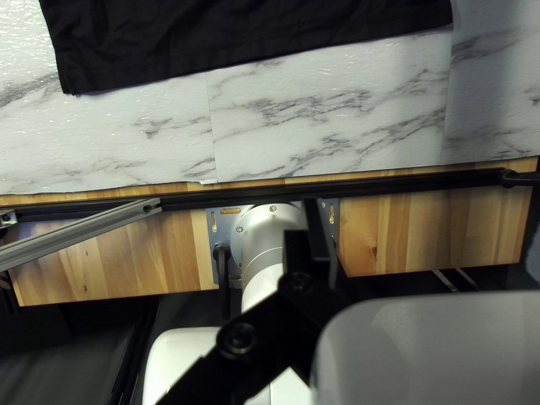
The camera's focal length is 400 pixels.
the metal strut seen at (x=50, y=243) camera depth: 16.7 inches
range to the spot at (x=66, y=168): 20.0 inches
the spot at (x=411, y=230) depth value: 23.0 inches
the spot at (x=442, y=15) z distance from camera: 18.9 inches
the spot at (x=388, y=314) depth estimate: 3.0 inches
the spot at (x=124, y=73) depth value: 18.6 inches
